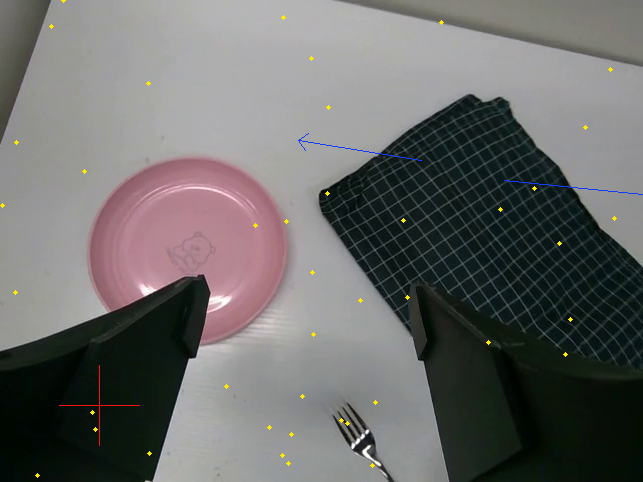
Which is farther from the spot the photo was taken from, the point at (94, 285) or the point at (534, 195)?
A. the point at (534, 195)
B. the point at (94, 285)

A

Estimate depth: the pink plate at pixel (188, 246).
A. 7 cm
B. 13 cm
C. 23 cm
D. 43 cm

D

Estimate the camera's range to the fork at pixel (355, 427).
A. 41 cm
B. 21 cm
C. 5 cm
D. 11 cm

A

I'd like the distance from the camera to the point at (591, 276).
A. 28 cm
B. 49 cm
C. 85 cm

B

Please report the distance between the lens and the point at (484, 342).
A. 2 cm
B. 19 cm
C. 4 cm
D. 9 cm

D

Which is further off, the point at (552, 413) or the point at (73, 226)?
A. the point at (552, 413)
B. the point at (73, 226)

B

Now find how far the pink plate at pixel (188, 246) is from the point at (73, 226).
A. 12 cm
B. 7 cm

A

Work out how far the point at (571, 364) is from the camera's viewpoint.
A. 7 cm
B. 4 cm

A

